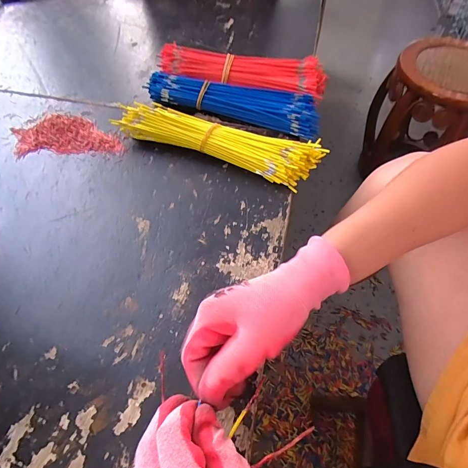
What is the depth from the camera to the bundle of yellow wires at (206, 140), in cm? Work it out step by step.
Opposite edges: (110, 120), (317, 165)
Real size across the view ≈ 27.9 cm
Size in pixels = √((317 - 110)² + (165 - 120)²) = 212 px
Focal length ≈ 330 px
Depth = focal length × real size / size in pixels = 330 × 27.9 / 212 = 43.4 cm
